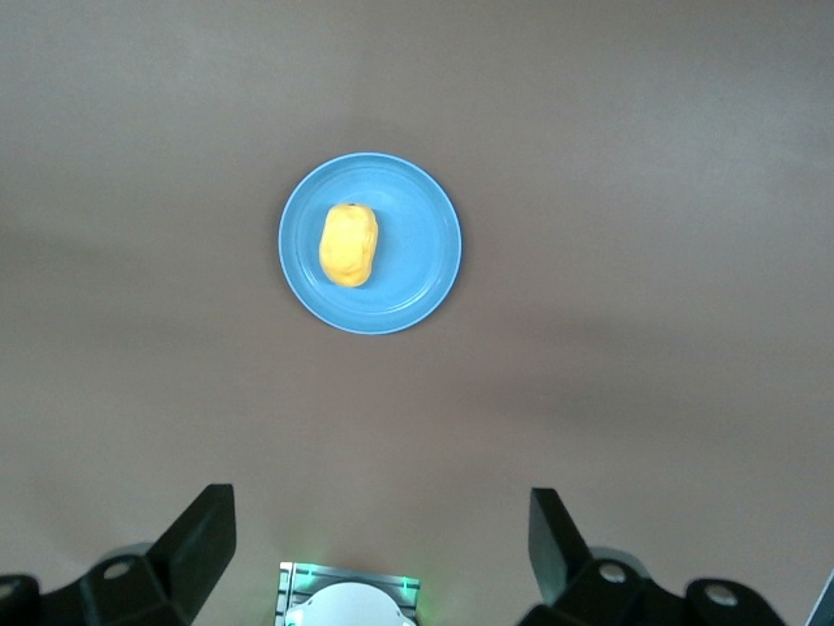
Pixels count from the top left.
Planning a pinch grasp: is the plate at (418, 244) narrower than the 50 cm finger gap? Yes
